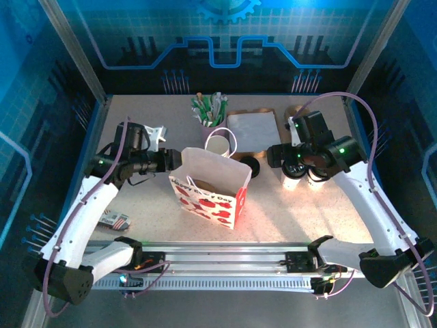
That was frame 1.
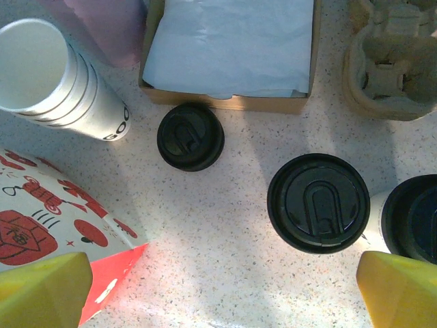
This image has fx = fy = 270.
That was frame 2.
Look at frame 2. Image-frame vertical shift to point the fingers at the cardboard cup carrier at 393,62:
Up
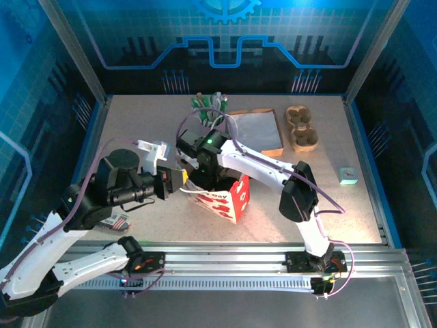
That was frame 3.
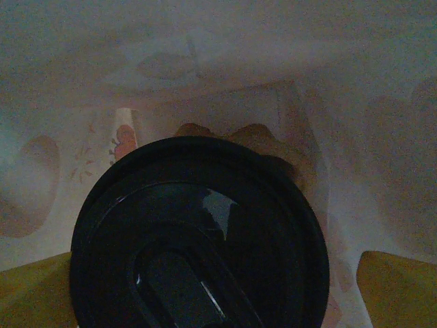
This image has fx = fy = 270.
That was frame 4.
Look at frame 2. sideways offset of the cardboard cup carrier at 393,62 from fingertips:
Right by 19.9 centimetres
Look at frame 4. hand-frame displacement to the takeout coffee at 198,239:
Left by 0.8 centimetres, up by 1.2 centimetres and back by 0.0 centimetres
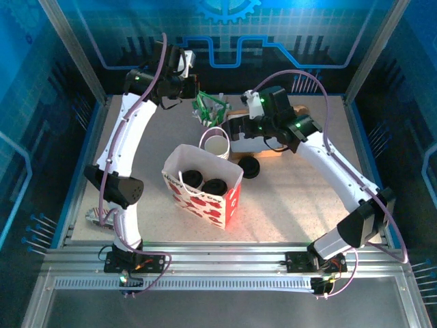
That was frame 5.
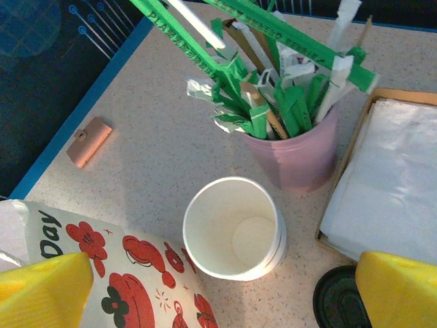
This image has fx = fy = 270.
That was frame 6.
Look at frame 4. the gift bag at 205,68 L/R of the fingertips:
Left
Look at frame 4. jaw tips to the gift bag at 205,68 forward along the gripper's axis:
13.8 centimetres
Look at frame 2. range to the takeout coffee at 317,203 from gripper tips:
15.4 centimetres
